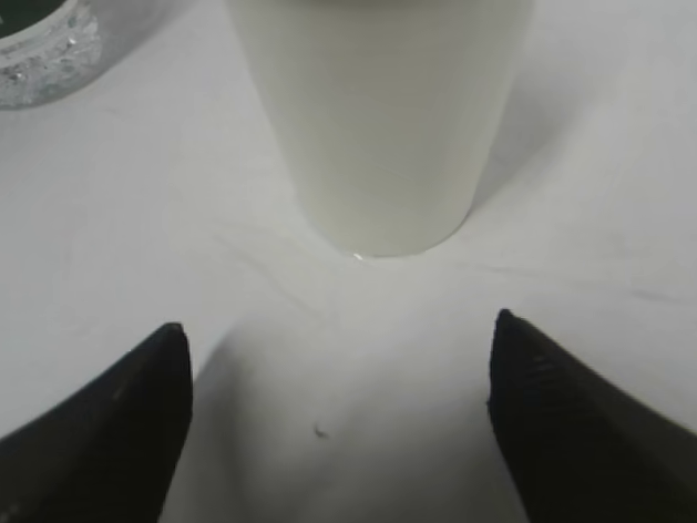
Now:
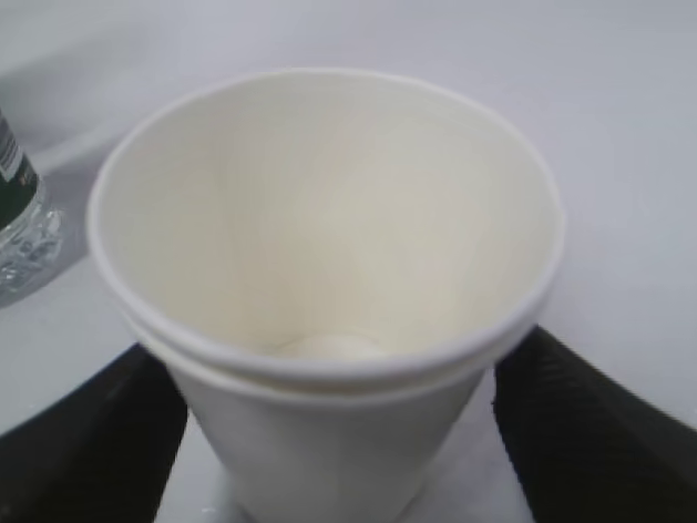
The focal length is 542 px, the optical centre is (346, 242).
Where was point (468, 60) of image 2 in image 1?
out of view
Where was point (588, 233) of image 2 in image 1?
[609, 21]
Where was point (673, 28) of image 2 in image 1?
out of view
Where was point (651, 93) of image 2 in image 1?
out of view
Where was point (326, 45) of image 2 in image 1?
out of view
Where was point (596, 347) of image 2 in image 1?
[618, 107]
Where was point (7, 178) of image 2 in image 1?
out of view
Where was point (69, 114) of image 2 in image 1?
out of view
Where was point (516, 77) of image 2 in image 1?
out of view
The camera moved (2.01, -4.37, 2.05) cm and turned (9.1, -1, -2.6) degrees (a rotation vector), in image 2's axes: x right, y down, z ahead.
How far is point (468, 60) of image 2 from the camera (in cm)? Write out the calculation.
Match in image 1: out of view, so can't triangulate
Estimated depth ~ 30.8 cm
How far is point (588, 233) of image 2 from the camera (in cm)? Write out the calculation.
Match in image 1: (609, 21)
Lens distortion: small
Without the rotation = (609, 21) rotated by (-9.1, 1, 2.6) degrees = (615, 126)
Shift in y = 126 - 233 = -107 px
Pixels from centre = 126 - 242 = -116 px
Depth = (focal length * move down - pixels from centre * move ahead) / shift = (542 * (-4.37) - (-116) * 2.05) / (-107) = (-2368.54 - (-237.8)) / (-107) = -2130.74 / (-107) = 19.9 cm
